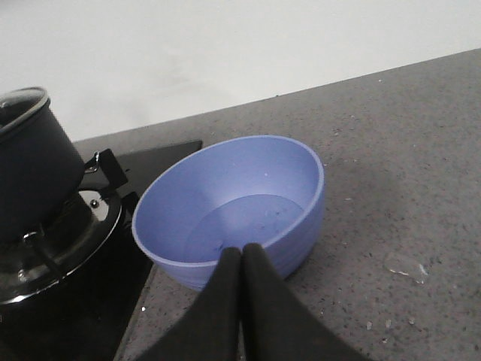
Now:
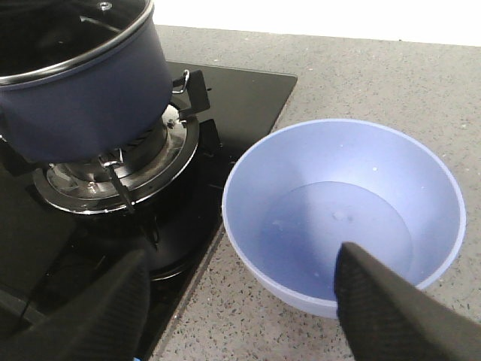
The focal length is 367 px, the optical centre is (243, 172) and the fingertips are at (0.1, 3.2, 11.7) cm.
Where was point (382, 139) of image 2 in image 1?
[260, 146]
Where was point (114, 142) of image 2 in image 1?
[31, 217]
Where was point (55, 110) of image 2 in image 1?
out of view
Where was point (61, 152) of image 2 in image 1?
out of view
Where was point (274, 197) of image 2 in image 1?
[191, 224]
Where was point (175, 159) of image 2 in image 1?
[100, 228]
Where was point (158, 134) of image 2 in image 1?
[80, 212]
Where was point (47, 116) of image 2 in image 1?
out of view
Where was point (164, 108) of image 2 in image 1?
[79, 184]
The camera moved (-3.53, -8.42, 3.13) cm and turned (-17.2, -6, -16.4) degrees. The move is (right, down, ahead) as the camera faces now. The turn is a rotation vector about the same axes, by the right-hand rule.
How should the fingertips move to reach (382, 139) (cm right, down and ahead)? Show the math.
Same point in image 1: (260, 146)
Lens distortion: small
Corrected for the turn = (260, 146) rotated by (17.2, 6, 16.4) degrees = (325, 42)
Shift in y = 42 − 139 = -97 px
Pixels from centre = 42 − 172 = -130 px
Depth = (focal length × move down − pixels from centre × move ahead) / shift = (367 × (-8.42) − (-130) × 3.13) / (-97) = (-3090.14 − (-406.9)) / (-97) = -2683.24 / (-97) = 27.7 cm
Right of the camera = (x − centre x) × depth / focal length = (382 − 243) × 27.7 / 367 = 10.5 cm
Down from the camera = (y − centre y) × depth / focal length = (139 − 172) × 27.7 / 367 = -2.5 cm
From the fingertips = (right, down, depth) − fingertips = (10.5, -2.5, 27.7) − (0.1, 3.2, 11.7) = (10.4, -5.7, 16.0) cm
Between the fingers? no
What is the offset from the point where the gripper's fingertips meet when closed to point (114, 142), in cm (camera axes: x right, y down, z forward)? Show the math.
Same point in image 1: (31, 217)
Lens distortion: small
Corrected for the turn = (31, 217) rotated by (17.2, 6, 16.4) degrees = (85, 52)
Shift in y = 52 − 142 = -90 px
Pixels from centre = 52 − 172 = -120 px
Depth = (focal length × move down − pixels from centre × move ahead) / shift = (367 × (-8.42) − (-120) × 3.13) / (-90) = (-3090.14 − (-375.6)) / (-90) = -2714.54 / (-90) = 30.2 cm
Right of the camera = (x − centre x) × depth / focal length = (114 − 243) × 30.2 / 367 = -10.6 cm
Down from the camera = (y − centre y) × depth / focal length = (142 − 172) × 30.2 / 367 = -2.5 cm
From the fingertips = (right, down, depth) − fingertips = (-10.6, -2.5, 30.2) − (0.1, 3.2, 11.7) = (-10.7, -5.7, 18.5) cm
Between the fingers? no
